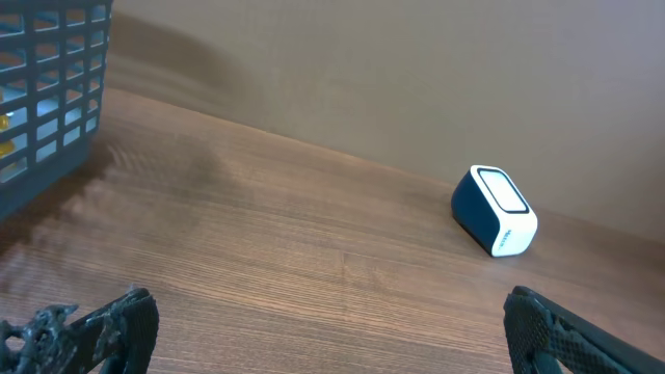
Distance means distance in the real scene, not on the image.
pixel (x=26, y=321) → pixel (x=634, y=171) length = 93.0 cm
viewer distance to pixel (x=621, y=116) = 60.6 cm
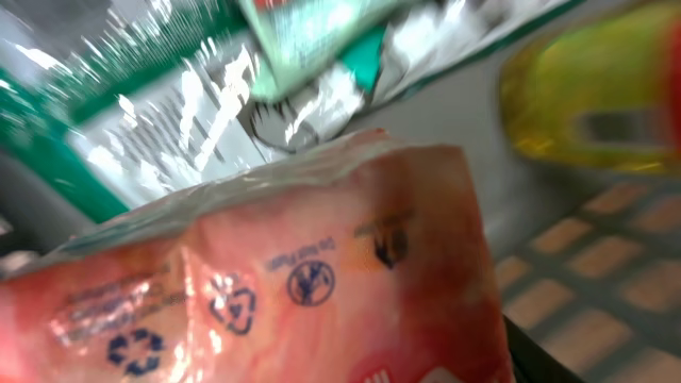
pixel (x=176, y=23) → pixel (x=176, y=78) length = 2.0 cm
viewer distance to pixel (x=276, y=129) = 14.2 cm
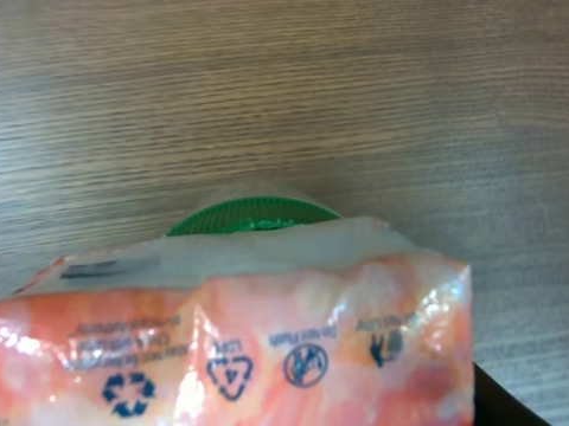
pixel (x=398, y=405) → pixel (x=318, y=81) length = 17.8 cm
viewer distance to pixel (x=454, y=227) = 22.0 cm
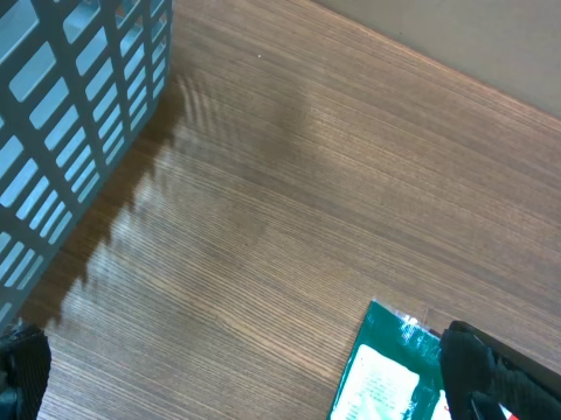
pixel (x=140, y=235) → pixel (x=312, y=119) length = 21.3 cm
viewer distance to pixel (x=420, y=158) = 41.6 cm
